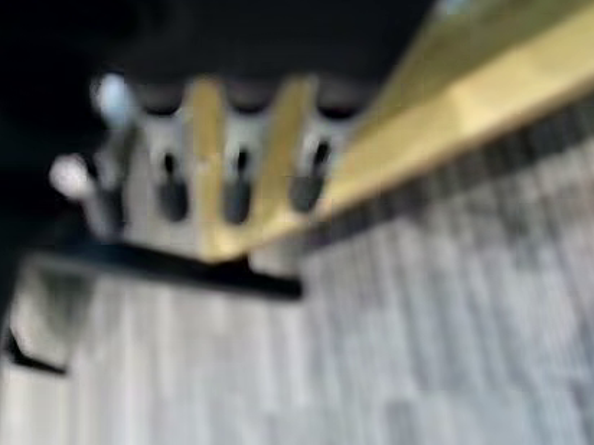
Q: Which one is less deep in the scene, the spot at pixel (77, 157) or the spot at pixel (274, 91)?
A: spot at pixel (77, 157)
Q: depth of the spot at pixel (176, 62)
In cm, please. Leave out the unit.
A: 7.8
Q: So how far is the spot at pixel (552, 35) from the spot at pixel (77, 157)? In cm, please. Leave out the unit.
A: 26.1
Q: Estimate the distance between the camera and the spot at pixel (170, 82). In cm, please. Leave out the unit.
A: 9.3
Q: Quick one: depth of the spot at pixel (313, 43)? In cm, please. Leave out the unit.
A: 8.4
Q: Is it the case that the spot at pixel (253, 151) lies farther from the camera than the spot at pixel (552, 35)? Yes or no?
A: No.
